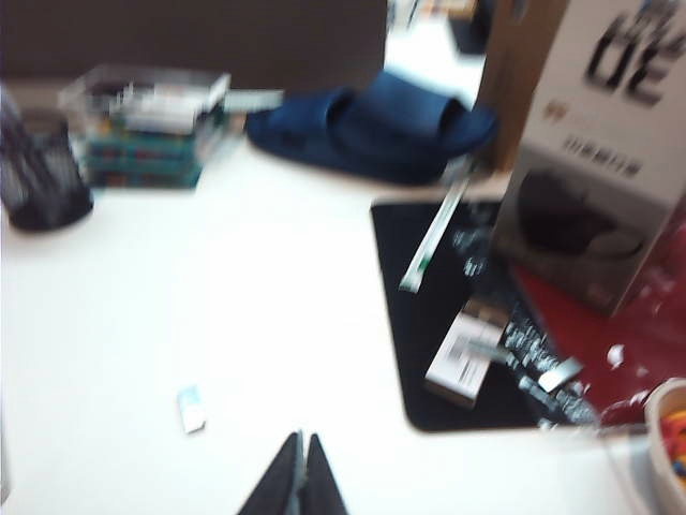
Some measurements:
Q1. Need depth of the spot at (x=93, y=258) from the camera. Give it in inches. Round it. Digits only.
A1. 19

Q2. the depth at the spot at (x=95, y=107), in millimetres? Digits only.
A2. 567

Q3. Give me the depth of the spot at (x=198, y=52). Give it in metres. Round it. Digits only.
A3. 0.68

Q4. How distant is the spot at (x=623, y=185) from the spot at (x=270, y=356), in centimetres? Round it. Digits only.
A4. 29

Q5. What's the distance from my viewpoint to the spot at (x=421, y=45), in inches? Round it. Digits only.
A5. 38

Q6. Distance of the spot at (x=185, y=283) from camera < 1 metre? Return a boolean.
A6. true

